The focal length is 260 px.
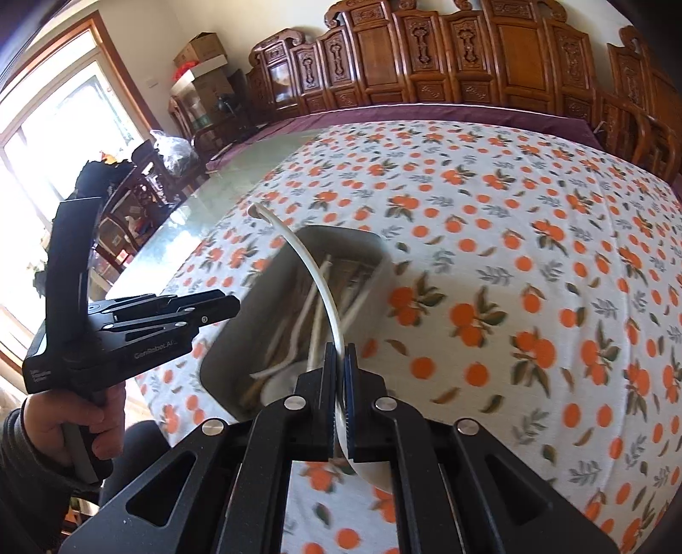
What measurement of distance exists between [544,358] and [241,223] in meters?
0.512

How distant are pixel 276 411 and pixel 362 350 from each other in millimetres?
168

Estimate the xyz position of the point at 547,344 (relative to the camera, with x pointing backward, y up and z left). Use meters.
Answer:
(-0.177, -0.051, -0.187)

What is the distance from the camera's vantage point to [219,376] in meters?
0.239

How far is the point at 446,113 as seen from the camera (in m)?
0.803

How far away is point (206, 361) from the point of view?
8.90 inches

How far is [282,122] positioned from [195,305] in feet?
5.529

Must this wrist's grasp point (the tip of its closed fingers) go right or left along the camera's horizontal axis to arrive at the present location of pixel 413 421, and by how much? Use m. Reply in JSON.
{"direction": "right", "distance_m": 0.021}

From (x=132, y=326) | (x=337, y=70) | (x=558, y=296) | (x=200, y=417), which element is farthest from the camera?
(x=337, y=70)

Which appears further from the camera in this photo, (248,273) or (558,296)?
(248,273)

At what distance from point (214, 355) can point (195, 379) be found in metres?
0.086

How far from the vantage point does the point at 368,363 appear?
9.07 inches

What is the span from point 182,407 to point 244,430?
27.0 centimetres

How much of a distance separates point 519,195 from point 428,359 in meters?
0.274

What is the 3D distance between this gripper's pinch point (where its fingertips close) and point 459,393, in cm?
12.3

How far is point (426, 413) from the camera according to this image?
7.33 inches

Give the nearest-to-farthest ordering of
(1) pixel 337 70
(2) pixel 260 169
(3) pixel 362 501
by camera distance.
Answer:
(3) pixel 362 501 → (2) pixel 260 169 → (1) pixel 337 70

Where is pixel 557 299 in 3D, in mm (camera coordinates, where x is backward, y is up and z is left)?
(-196, -12, -218)

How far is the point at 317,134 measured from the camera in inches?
26.30

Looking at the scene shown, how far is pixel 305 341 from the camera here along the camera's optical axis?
259 mm

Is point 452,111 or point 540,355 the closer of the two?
point 540,355

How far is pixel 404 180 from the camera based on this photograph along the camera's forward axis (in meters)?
0.387

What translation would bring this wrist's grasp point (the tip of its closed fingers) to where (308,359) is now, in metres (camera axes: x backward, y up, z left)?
(-0.116, -0.032, 0.030)

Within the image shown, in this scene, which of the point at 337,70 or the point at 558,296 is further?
the point at 337,70

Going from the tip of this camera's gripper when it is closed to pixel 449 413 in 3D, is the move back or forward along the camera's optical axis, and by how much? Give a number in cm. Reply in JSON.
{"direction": "forward", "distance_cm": 5.1}

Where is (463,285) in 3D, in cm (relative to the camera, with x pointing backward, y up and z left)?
(-24.5, 0.2, -12.6)

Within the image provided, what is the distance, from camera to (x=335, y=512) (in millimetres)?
154
